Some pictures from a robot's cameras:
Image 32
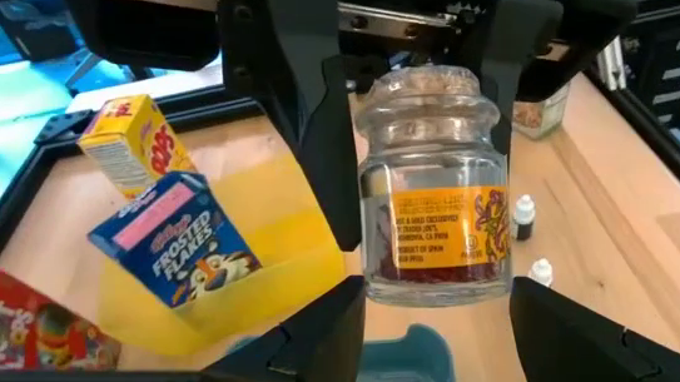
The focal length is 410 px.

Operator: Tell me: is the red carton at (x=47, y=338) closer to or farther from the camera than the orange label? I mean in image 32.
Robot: farther
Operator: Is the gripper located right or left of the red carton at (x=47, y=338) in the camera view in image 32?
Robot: right
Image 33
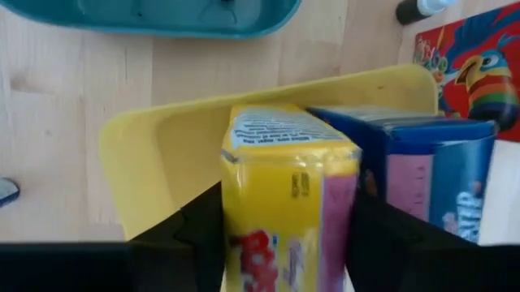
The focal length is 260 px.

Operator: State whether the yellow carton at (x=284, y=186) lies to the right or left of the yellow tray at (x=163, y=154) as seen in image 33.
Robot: right
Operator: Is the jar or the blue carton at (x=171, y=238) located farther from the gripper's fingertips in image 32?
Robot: the blue carton
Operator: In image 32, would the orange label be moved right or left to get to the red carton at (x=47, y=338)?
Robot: left
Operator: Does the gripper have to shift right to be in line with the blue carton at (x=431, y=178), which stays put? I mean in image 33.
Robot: yep
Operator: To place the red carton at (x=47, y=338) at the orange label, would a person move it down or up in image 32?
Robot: up
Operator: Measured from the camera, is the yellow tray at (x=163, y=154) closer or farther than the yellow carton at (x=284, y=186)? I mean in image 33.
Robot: farther
